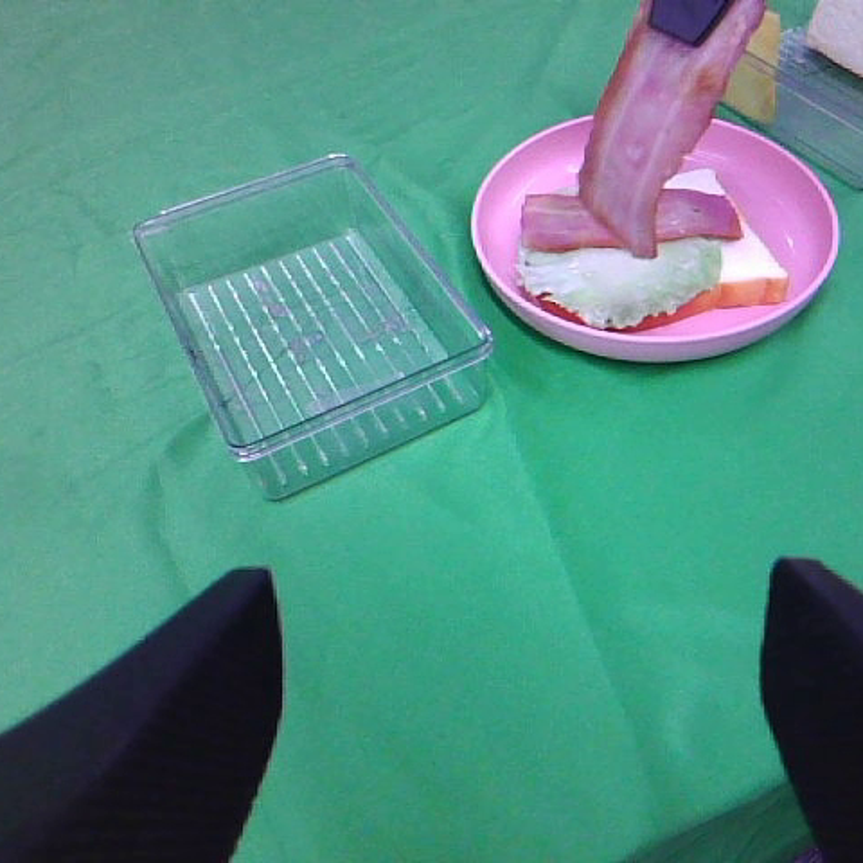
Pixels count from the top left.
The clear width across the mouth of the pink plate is 200 mm.
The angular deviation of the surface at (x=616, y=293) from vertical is 83 degrees.
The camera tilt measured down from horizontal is 51 degrees.
